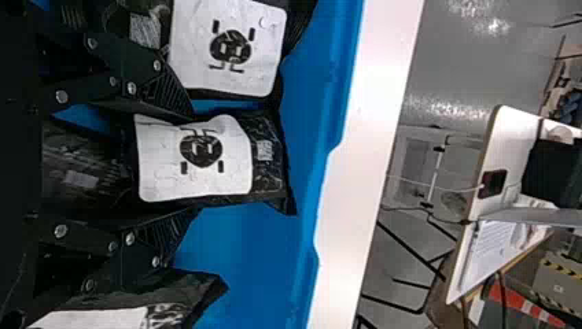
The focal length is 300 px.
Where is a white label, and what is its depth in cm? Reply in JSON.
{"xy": [227, 30], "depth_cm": 18.2}
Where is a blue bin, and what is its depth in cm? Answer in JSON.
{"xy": [247, 243], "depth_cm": 25.8}
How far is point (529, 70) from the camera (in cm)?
291.1
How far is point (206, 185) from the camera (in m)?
0.184
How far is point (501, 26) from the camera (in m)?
2.257
